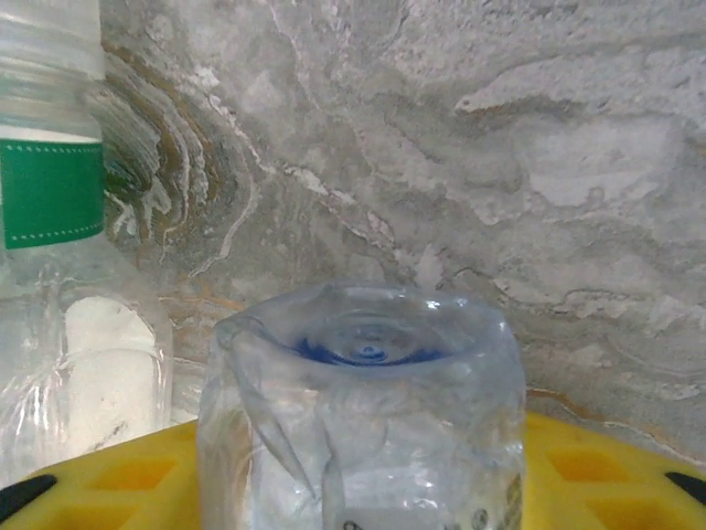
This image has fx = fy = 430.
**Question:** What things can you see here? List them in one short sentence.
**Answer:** I can see a clear bottle with a green band, an upturned clear plastic container, yellow gripper fingers and a grey marbled surface.

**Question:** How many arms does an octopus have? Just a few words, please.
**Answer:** Eight arms

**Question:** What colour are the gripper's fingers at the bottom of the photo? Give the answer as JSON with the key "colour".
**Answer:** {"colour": "yellow"}

**Question:** Figure out the depth difference between the spot at (x=175, y=272) and the closer spot at (x=584, y=279)
**Answer:** by 0.027 metres

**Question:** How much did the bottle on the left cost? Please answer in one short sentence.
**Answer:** I can't tell what the bottle cost from this photo.

